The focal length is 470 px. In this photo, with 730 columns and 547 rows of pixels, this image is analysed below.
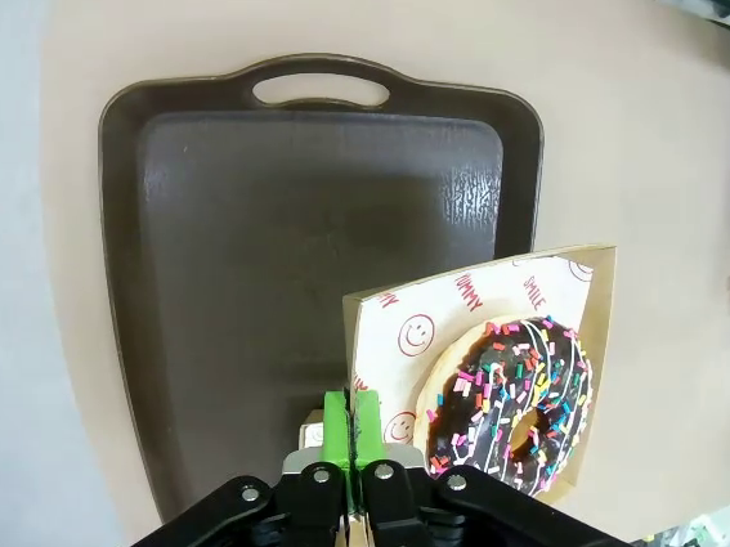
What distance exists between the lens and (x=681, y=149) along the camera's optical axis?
312 millimetres

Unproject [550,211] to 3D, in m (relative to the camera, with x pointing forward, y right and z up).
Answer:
(0.320, 0.135, 0.045)

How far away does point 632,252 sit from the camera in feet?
1.09

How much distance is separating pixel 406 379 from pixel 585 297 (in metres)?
0.09

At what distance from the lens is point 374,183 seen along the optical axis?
0.30 meters

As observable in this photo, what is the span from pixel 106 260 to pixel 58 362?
0.13 meters

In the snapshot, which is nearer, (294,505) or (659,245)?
(294,505)

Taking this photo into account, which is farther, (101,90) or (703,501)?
(703,501)

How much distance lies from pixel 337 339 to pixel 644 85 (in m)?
0.31

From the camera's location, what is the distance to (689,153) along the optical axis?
313 mm

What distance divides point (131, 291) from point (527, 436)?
10.65 inches

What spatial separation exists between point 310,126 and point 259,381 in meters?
0.19

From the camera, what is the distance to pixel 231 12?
0.27 metres

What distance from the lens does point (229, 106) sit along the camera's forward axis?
0.911 ft

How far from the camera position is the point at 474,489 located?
9.3cm

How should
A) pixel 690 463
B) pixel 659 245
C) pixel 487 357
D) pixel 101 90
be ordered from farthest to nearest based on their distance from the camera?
pixel 690 463
pixel 659 245
pixel 101 90
pixel 487 357

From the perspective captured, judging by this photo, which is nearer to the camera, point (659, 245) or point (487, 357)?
point (487, 357)

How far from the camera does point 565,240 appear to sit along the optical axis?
32.7 centimetres

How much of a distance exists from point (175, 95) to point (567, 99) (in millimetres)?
267

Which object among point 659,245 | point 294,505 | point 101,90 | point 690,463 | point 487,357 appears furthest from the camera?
point 690,463

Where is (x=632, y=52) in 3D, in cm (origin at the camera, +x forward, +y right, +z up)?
(28.8, 20.5, 17.0)

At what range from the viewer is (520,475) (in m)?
0.18

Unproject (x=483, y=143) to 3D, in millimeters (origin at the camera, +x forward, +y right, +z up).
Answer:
(301, 80, 88)
